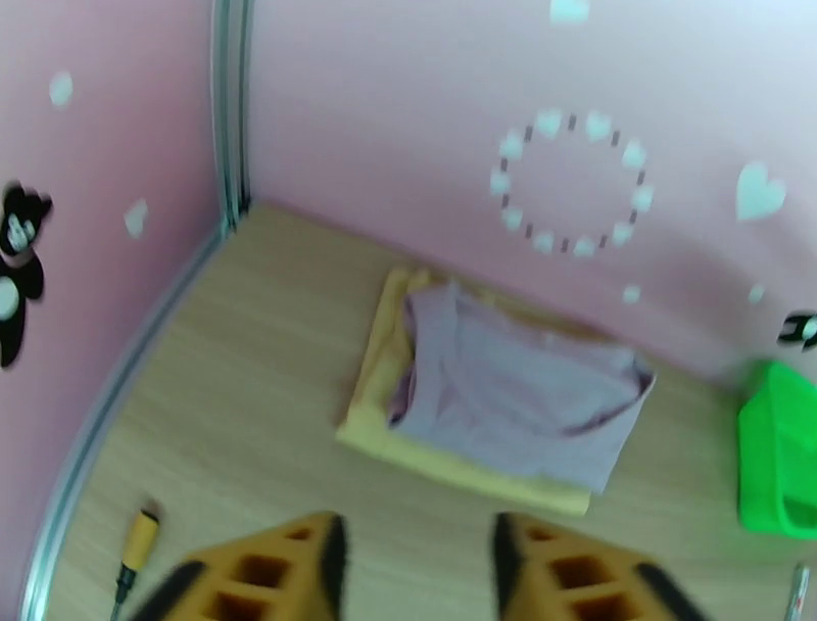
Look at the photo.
The sideways correction needed to align the end effector with the pale grey-lilac garment @ 529,401 is 4.0 in right.
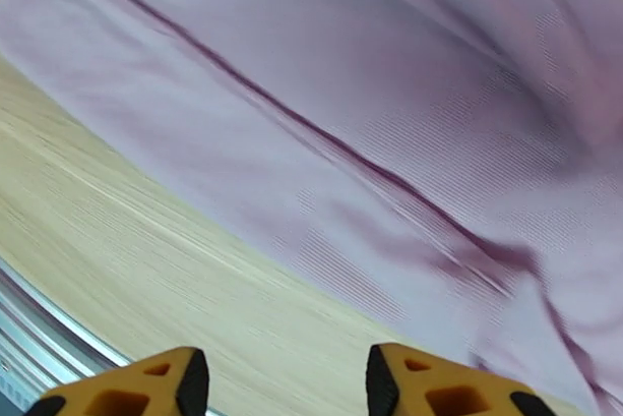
The sideways correction needed to align the end effector with the lilac cloth @ 362,70 is 1.3 in right.
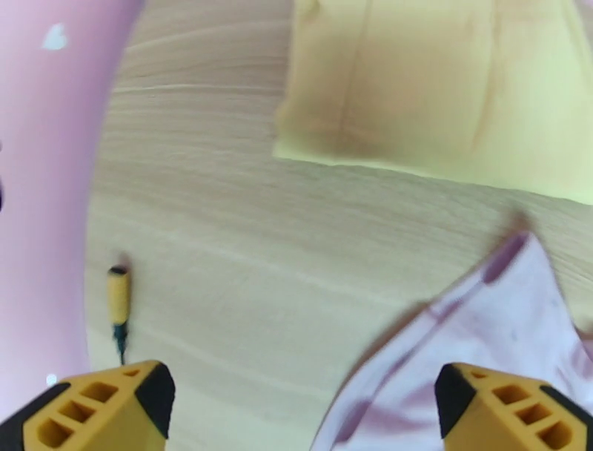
The sideways correction needed to align the end effector with the cloth @ 503,320 is 5.6 in right.
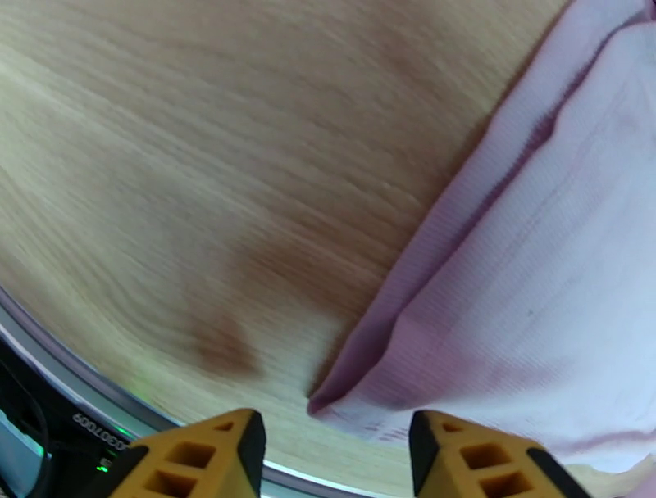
The sideways correction needed to align the end effector with the lilac fabric @ 511,320 is 2.2 in right.
